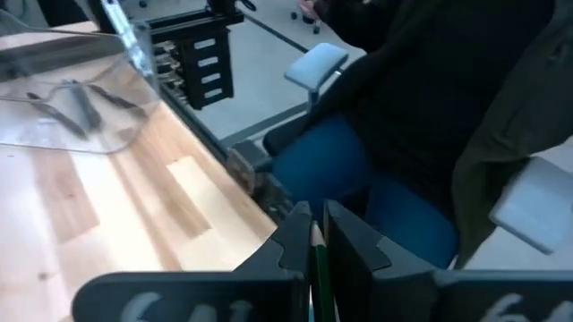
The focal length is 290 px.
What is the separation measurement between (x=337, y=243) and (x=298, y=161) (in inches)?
21.95

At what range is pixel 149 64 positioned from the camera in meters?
0.495

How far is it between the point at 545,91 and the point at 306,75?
1.511ft

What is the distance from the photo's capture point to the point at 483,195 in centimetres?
53.7

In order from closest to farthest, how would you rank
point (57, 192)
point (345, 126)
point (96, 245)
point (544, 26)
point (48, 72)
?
point (96, 245) < point (57, 192) < point (544, 26) < point (48, 72) < point (345, 126)

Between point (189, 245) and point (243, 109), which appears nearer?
point (189, 245)

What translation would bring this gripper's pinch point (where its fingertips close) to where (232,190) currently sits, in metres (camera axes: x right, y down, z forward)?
(-0.076, 0.012, 0.224)

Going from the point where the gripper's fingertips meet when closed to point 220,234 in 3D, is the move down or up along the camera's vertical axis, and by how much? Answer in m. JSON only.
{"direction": "down", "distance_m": 0.053}

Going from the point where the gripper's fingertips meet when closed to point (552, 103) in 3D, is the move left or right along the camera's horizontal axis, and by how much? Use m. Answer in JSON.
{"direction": "right", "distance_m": 0.366}

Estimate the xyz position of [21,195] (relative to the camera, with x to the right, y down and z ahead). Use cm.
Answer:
(-29.4, 3.5, 31.4)

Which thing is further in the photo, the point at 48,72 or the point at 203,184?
the point at 48,72

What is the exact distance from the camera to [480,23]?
44.0 centimetres

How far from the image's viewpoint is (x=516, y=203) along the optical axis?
490 mm

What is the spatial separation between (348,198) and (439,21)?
37.5 cm

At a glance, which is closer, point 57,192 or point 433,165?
point 57,192

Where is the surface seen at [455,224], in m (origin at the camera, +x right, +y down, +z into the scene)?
(0.324, 0.118, 0.563)

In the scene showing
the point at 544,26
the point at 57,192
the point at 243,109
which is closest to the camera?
the point at 57,192

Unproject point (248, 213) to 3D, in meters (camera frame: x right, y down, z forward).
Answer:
(-0.044, 0.054, 0.314)

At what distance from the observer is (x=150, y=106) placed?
1.404ft

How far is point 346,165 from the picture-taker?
62.9cm

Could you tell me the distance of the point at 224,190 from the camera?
1.092 ft

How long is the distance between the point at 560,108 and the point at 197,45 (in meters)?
0.647

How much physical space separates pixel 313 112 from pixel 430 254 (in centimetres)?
40.7

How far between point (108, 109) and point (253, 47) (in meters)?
2.089

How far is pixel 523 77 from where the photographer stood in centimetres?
41.3

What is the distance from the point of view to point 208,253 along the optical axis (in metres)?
0.280

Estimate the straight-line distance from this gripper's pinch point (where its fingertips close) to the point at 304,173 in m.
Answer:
0.514
